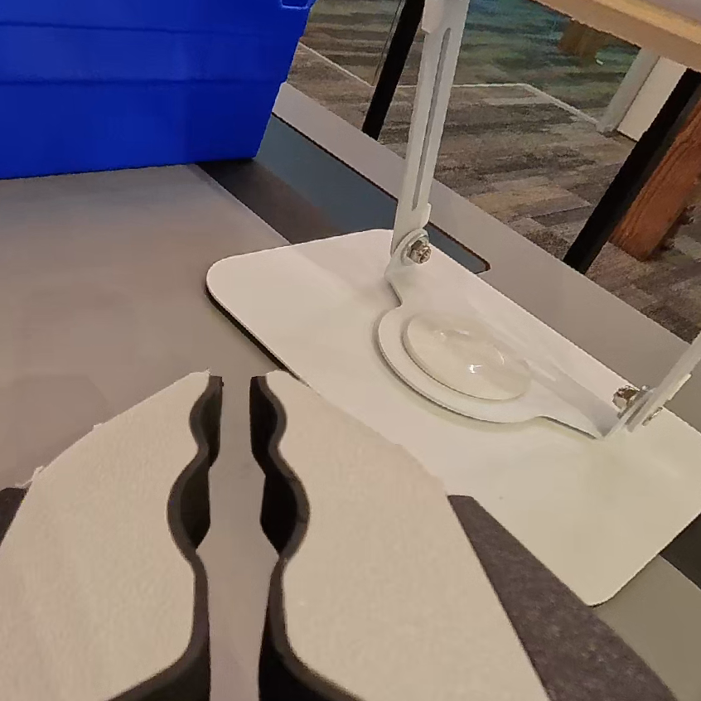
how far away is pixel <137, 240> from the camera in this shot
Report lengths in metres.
I'd say 0.339 metres.
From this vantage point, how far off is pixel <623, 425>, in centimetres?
It's about 31.2 centimetres away.
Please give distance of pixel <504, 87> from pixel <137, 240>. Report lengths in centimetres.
418.9 centimetres
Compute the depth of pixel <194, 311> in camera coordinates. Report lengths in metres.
Looks like 0.306 metres.
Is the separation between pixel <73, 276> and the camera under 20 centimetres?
No
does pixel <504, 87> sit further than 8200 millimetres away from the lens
No
